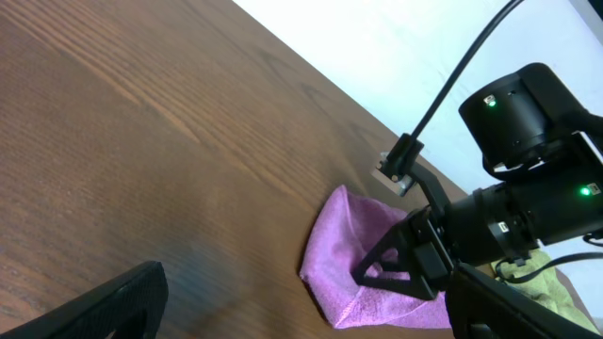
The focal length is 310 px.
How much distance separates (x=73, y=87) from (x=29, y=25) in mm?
68

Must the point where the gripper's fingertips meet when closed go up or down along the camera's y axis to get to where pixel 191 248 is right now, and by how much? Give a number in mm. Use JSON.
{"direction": "down", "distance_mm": 26}

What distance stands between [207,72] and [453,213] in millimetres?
309

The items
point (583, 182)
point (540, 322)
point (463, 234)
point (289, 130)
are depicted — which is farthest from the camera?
point (289, 130)

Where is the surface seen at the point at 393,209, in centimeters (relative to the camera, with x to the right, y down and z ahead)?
(12.3, 5.4, 42.0)

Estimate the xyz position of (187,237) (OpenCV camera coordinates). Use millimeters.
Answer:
(-90, 52, 235)

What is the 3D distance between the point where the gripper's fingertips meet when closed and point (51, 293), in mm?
160

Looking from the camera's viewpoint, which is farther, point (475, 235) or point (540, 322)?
point (475, 235)

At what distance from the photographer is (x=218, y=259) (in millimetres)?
241

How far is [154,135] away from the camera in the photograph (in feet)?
0.885

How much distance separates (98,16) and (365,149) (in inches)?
15.80

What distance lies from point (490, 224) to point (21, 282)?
300 millimetres

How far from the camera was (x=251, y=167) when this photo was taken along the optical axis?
12.75 inches

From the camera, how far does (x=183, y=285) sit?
213mm

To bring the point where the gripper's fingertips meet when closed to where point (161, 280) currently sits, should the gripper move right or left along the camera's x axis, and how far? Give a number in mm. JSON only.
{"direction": "left", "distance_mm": 43}

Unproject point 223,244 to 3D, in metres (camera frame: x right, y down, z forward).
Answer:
(-0.066, 0.061, 0.251)

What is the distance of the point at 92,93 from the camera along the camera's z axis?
0.255 metres

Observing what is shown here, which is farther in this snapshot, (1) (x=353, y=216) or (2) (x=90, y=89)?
(1) (x=353, y=216)

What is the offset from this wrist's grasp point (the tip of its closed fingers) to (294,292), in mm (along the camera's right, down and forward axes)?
(-7, 73, 172)

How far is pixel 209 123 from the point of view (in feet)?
1.055

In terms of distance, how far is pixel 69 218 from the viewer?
0.193 m

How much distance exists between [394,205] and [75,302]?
451 millimetres

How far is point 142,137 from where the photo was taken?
0.262 meters

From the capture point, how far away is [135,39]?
0.325m

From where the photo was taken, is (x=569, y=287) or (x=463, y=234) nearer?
(x=463, y=234)

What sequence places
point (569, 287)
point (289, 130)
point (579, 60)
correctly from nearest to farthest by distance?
point (289, 130) → point (579, 60) → point (569, 287)

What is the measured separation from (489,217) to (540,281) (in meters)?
0.449
